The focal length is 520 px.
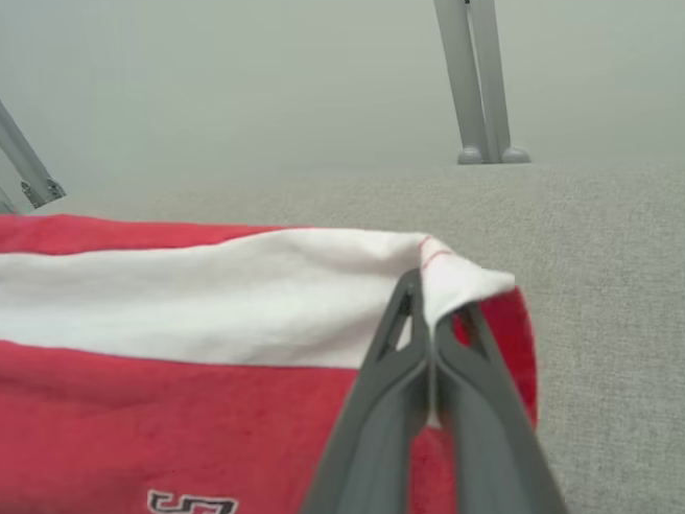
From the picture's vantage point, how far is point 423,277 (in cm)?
10.1

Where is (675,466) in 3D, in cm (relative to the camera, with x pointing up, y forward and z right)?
(-8.2, 18.6, 12.9)

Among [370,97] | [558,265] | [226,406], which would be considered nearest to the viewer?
[226,406]

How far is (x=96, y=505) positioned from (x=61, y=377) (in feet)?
0.13

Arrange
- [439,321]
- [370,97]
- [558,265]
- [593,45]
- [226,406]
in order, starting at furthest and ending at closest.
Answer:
[370,97] → [593,45] → [558,265] → [226,406] → [439,321]

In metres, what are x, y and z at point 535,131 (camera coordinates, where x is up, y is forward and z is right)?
(0.176, 0.690, 0.269)

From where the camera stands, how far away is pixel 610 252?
288 millimetres

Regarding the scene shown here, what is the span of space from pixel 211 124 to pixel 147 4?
0.21 metres

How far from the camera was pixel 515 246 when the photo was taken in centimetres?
31.9

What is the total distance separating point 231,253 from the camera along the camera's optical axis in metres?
0.14

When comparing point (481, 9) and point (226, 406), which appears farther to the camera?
point (481, 9)

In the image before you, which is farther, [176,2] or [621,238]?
[176,2]

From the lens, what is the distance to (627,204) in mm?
325

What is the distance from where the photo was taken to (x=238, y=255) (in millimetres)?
142

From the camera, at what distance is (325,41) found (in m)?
0.76

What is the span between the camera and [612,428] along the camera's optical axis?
20.6 centimetres

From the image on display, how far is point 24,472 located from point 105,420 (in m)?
0.03

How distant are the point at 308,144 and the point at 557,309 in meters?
0.69

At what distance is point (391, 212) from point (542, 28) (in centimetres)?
38.4

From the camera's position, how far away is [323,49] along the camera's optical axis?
0.77 meters

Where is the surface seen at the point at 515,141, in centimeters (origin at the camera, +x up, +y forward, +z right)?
(16.6, 71.2, 24.8)

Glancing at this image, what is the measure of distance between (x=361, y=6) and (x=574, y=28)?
287 mm

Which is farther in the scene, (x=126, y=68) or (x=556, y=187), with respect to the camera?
(x=126, y=68)
